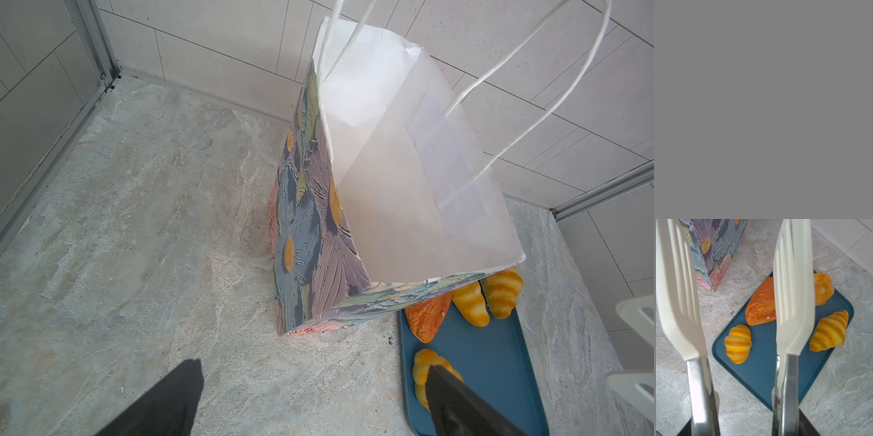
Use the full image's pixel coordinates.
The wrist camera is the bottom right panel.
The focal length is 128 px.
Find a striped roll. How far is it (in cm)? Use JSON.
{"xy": [738, 343], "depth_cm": 30.3}
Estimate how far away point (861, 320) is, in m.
0.41
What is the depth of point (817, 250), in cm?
42.7
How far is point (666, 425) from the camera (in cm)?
30.6
